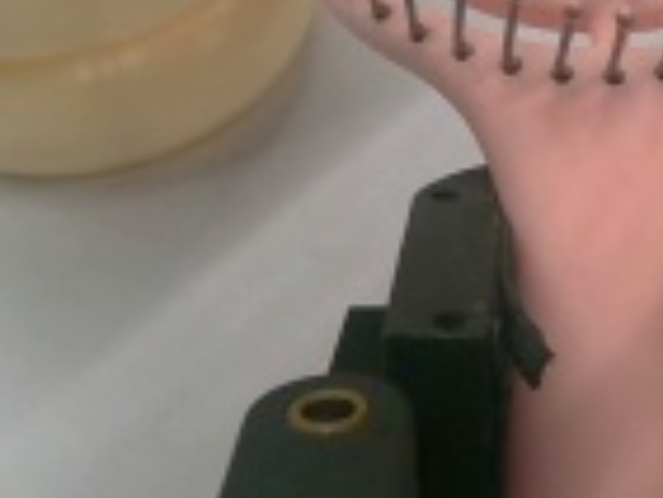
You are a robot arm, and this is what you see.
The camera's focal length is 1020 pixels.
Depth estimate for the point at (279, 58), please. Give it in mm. 228mm from the camera.
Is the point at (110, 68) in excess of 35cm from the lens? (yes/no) no
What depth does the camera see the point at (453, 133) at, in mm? Approximately 228mm.
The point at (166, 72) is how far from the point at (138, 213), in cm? Roughly 3.2cm in a straight line.
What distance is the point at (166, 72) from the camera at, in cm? It's about 21.1cm away.
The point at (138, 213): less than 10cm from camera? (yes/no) no
